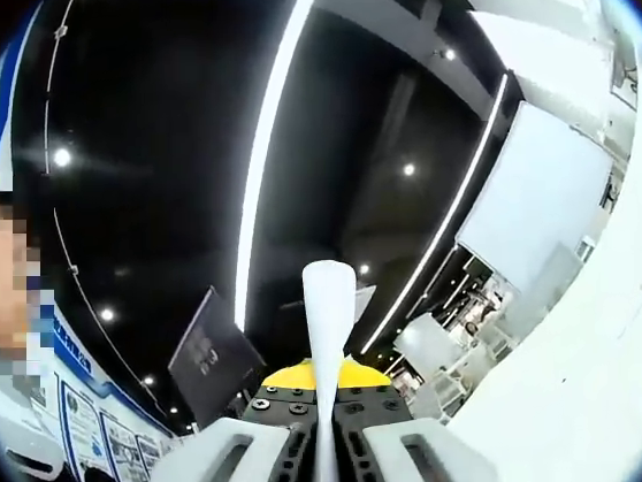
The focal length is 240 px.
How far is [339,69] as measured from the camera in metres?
1.92

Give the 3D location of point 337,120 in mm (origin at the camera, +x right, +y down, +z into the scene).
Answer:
(164, -1234, 2252)

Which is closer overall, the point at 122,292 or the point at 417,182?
the point at 122,292

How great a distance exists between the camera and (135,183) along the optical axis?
162.2cm

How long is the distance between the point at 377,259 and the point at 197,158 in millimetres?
2895

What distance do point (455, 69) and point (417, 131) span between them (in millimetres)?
1178

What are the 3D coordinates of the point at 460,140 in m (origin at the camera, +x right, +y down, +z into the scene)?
(2.175, -1.606, 3.121)

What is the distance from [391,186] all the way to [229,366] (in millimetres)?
2885

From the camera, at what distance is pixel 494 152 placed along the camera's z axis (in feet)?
11.89

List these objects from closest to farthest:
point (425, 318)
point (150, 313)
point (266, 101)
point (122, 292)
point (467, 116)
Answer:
point (266, 101), point (122, 292), point (150, 313), point (467, 116), point (425, 318)

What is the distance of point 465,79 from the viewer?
8.021 feet

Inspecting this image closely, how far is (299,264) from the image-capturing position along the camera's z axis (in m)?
3.09

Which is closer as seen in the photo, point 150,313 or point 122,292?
point 122,292

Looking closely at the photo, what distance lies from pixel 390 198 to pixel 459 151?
1.54m

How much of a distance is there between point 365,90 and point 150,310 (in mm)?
3431

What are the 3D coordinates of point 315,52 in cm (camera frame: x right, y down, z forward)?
(-5.8, -173.2, 172.2)

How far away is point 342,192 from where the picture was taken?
279.6 cm

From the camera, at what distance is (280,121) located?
2.02m

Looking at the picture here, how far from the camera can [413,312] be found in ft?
18.97

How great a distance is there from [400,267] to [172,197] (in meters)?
3.69

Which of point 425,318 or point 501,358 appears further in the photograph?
point 425,318

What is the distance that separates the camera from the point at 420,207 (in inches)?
137.76

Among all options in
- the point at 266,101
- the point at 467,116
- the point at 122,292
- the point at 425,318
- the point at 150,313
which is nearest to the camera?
the point at 266,101
